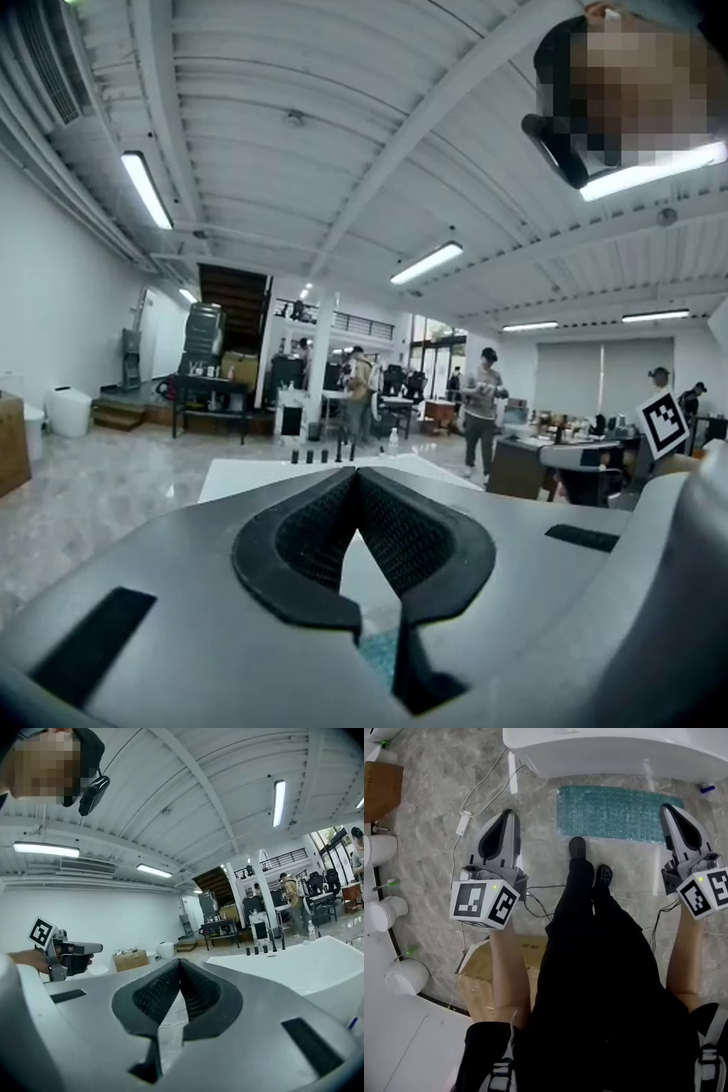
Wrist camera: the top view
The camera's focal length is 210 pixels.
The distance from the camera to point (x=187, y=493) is 1301 millimeters.
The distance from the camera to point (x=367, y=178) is 1484 millimeters.
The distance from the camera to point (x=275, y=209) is 2005 millimeters.
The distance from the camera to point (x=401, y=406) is 4092 millimeters.
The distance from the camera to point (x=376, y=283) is 3808 millimeters.
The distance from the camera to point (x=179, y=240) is 2379 millimeters.
